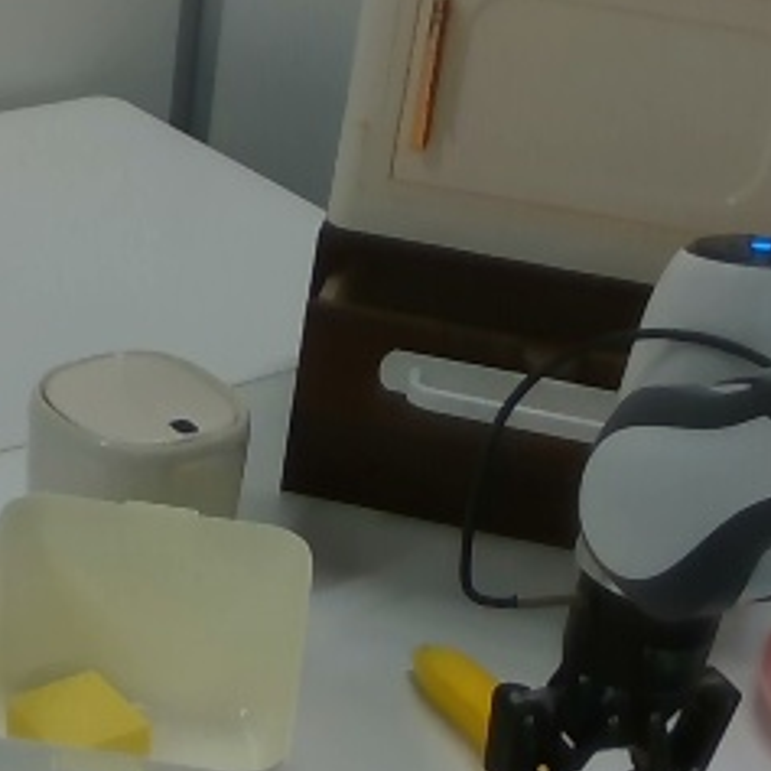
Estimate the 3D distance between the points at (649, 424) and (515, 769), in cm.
26.5
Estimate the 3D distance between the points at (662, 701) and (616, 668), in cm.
6.0
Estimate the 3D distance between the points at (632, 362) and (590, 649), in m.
0.15
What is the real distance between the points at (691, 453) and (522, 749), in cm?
26.4
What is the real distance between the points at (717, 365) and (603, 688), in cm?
19.7
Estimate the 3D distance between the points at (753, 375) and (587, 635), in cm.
17.0
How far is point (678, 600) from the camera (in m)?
0.84
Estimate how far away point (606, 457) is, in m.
0.85
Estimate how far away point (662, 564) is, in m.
0.83
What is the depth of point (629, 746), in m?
1.06
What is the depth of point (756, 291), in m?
0.90
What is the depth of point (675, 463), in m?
0.82
